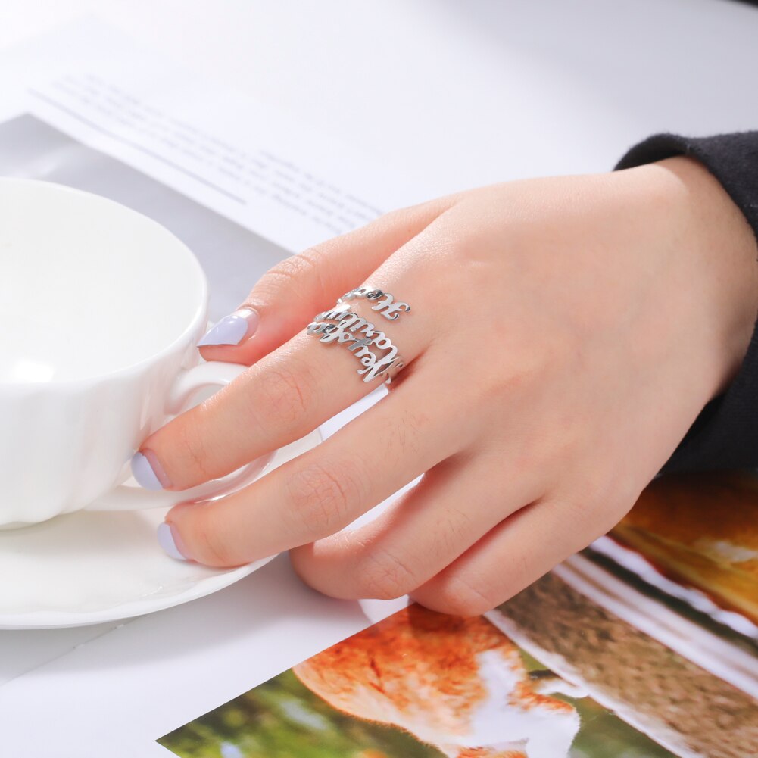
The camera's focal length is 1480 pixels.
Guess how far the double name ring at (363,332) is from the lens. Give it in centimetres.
30.7 cm
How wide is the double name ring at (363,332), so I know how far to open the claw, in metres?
0.019 m
